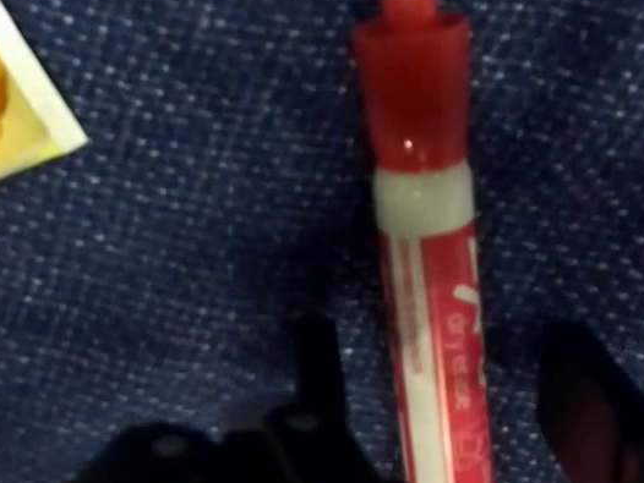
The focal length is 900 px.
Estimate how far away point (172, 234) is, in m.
0.161
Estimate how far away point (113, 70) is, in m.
0.148
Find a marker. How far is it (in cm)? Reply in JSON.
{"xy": [410, 40], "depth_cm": 13.5}
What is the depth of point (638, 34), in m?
0.142
